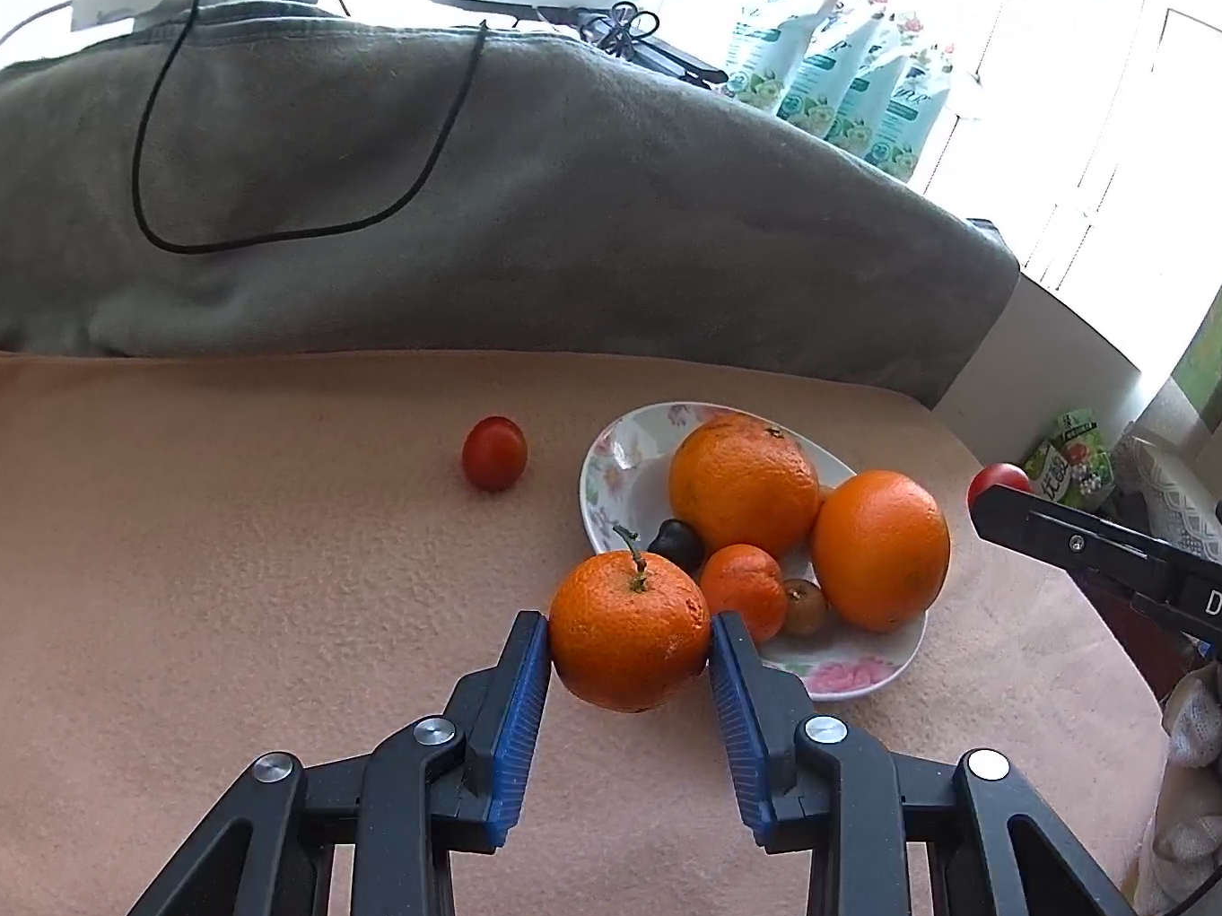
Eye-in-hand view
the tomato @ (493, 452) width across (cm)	3
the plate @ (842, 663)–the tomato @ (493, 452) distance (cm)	17
